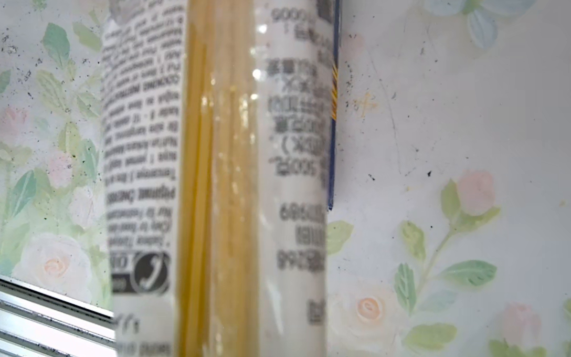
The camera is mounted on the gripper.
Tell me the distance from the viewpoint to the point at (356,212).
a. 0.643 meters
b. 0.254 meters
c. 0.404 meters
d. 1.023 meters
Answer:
c
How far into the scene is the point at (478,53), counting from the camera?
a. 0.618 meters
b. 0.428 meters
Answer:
b
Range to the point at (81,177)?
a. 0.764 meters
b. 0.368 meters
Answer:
b
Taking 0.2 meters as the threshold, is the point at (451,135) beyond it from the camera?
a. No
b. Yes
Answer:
b
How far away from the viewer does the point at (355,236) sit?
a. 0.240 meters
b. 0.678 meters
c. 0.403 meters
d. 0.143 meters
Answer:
c
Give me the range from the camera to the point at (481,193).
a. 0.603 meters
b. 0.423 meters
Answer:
b
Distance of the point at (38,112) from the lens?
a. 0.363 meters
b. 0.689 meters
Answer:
a
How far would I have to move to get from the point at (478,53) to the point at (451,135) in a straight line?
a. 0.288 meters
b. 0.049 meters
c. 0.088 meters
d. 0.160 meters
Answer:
c
